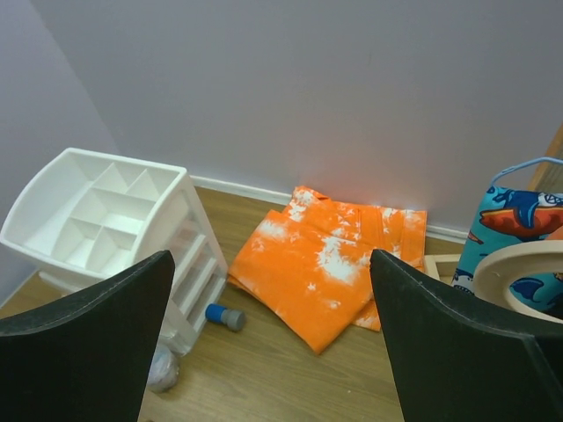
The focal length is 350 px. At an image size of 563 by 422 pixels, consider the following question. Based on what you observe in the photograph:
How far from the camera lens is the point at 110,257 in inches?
18.07

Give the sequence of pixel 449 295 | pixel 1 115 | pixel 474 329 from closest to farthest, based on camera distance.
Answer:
pixel 474 329 < pixel 449 295 < pixel 1 115

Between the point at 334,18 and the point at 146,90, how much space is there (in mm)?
444

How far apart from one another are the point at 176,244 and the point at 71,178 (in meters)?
0.224

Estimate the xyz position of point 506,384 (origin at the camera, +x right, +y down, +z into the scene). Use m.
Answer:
(0.039, 0.030, 0.060)

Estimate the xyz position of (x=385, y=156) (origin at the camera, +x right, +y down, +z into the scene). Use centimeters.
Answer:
(18.4, -10.3, 62.2)

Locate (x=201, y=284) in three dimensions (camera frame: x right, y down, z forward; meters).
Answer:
(-0.135, 0.118, 0.569)

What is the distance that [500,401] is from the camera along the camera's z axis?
63mm

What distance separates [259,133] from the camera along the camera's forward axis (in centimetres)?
70.2

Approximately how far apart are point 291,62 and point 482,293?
0.489m

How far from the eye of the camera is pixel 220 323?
60.1cm

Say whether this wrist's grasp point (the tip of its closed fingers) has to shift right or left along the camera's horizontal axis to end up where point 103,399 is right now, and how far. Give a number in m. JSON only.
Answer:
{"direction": "left", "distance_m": 0.043}

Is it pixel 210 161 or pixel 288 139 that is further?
pixel 210 161

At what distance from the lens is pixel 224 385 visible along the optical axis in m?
0.531

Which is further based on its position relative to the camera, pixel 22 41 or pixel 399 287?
pixel 22 41

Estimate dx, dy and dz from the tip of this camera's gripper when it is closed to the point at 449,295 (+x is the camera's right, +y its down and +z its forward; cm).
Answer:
(5.0, 0.2, -5.8)

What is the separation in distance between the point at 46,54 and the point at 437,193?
83.8 centimetres

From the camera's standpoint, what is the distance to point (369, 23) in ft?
1.558

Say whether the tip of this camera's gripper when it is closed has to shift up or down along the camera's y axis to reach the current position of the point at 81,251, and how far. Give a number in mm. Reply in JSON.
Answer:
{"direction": "down", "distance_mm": 35}

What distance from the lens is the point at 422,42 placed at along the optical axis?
46.7 centimetres

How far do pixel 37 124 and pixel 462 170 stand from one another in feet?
2.770

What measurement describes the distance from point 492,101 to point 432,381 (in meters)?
0.516

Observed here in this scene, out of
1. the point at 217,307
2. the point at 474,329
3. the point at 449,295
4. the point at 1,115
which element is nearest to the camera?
the point at 474,329

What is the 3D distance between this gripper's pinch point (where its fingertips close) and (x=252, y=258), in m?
0.501

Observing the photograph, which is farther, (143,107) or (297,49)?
(143,107)

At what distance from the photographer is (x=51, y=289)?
0.695m

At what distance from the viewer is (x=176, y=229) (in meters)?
0.487
